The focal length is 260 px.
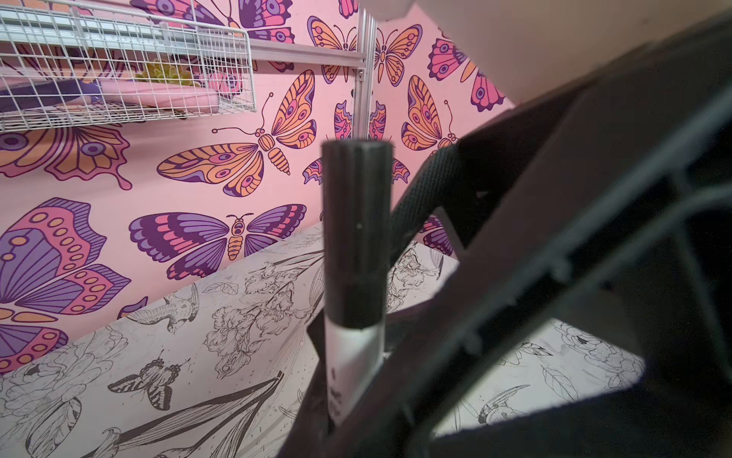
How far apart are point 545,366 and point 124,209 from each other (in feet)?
2.349

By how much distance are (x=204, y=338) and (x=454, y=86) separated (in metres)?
0.672

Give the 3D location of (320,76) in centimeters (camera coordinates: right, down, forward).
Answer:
(-7.4, -32.5, 60.7)

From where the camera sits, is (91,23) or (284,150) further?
(284,150)

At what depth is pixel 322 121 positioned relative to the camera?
0.658m

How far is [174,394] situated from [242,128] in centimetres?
42.7

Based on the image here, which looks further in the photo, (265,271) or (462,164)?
(265,271)

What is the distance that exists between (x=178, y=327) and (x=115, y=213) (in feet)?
0.651

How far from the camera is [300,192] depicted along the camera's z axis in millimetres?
681

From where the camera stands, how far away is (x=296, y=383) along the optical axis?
36.9cm

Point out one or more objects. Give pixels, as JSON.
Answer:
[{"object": "white wire basket", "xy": [118, 67]}, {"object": "black pen cap", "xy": [355, 230]}]

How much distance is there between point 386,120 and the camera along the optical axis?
702 mm

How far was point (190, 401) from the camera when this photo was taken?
0.341 meters

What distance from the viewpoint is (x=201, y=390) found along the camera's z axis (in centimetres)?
35.2

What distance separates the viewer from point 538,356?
0.427m

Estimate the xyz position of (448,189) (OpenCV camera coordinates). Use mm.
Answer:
(35, -11, 91)

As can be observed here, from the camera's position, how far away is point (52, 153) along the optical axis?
0.337 metres

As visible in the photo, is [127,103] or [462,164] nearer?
[462,164]
